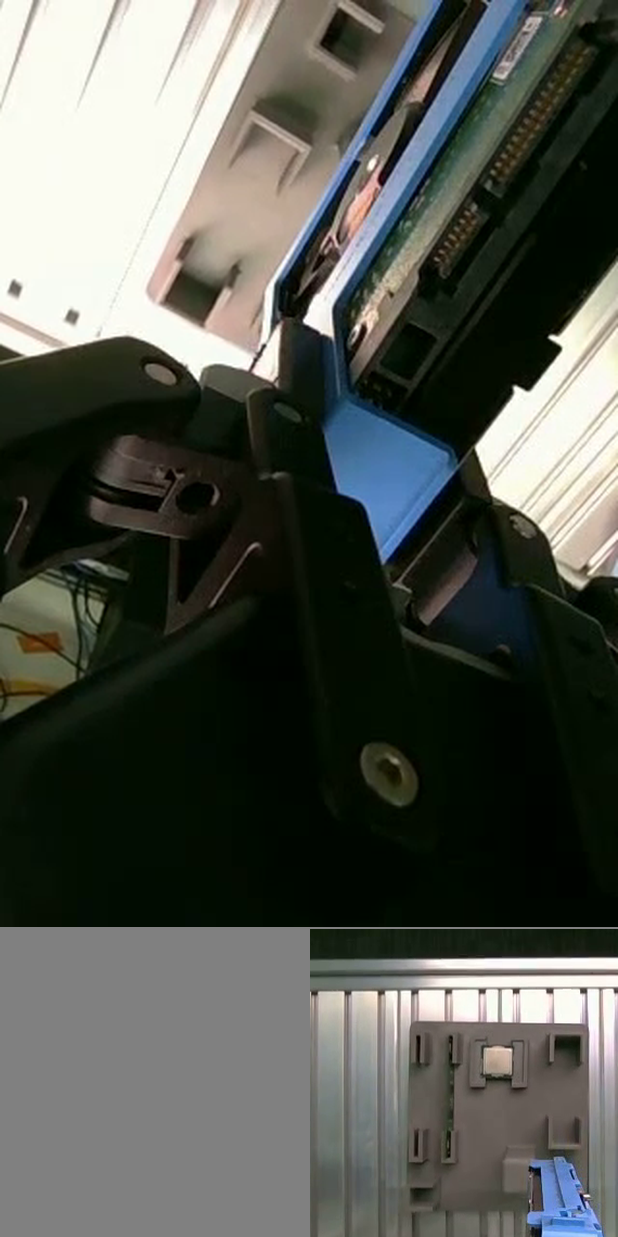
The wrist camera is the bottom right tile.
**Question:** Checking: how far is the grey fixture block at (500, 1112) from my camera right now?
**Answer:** 0.490 meters.

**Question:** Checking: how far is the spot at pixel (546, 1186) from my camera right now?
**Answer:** 0.172 meters.

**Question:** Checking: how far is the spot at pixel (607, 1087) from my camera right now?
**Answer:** 0.483 meters.

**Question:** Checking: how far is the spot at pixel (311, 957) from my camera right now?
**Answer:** 1.407 meters.

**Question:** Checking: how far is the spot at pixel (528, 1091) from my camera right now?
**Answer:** 0.486 meters.

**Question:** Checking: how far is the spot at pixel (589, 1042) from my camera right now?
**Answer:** 0.479 meters.

